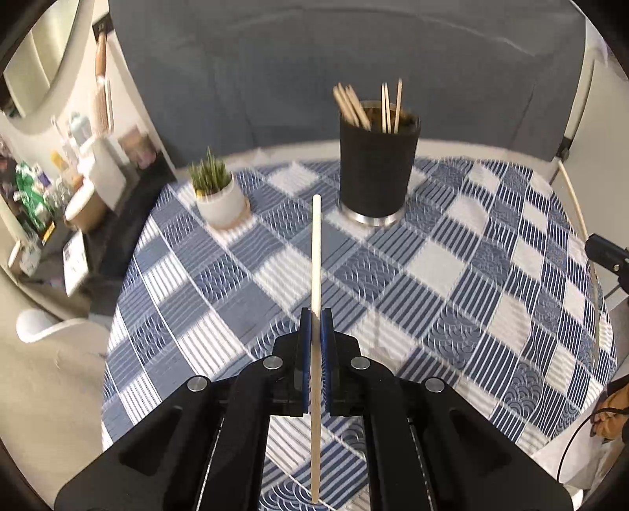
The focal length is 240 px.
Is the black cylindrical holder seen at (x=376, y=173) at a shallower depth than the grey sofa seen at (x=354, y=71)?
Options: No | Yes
Yes
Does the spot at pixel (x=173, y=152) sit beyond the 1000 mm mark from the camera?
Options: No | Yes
No
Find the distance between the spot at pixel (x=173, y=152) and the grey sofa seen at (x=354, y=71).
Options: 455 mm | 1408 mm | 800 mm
455 mm
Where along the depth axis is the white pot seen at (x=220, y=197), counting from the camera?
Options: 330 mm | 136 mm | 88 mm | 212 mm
330 mm
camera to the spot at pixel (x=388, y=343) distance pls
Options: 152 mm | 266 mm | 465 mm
266 mm
